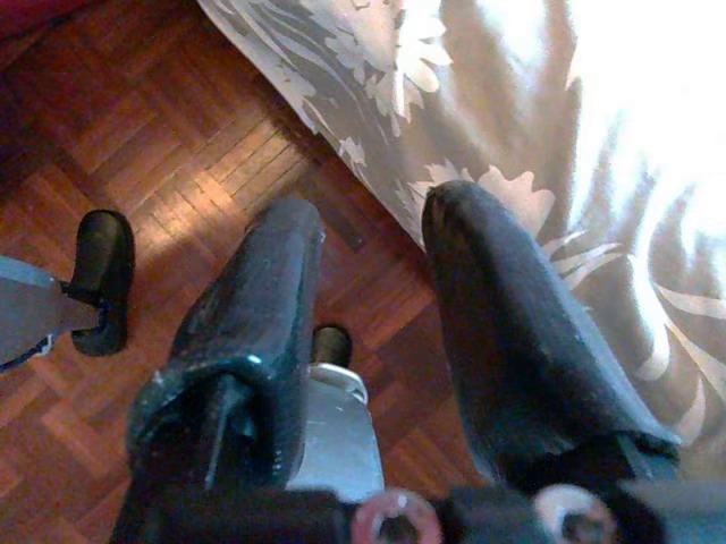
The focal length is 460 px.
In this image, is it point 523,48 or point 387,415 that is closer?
point 523,48

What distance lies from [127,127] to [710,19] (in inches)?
25.24

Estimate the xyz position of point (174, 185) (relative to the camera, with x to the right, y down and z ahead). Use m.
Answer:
(-0.257, -0.115, 0.638)

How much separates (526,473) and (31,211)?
750mm

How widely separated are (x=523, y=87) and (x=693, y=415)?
21.9 cm

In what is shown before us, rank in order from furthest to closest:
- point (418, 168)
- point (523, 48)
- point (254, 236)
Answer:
1. point (418, 168)
2. point (523, 48)
3. point (254, 236)

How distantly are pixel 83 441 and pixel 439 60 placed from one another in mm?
720

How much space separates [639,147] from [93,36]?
2.207 ft

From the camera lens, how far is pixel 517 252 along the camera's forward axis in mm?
68

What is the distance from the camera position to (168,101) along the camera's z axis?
625 millimetres

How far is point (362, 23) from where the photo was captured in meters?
0.247

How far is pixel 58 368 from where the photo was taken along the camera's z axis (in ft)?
2.162

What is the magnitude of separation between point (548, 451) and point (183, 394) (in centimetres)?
5.0

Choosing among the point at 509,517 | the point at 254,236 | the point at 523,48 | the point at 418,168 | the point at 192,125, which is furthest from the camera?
the point at 192,125

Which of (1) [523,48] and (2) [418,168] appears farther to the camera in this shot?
(2) [418,168]

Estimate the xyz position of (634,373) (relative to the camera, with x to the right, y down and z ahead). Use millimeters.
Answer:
(169, 65, 277)

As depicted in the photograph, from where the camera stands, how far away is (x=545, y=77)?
21.8 centimetres

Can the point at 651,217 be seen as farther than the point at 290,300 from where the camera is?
Yes

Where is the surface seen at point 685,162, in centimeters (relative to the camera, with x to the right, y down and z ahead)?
(16.0, -5.1, 22.1)

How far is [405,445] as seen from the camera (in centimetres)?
69.2

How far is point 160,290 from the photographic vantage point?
652 millimetres

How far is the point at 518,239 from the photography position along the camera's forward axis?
7.1 cm

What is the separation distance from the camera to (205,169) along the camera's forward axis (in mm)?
637
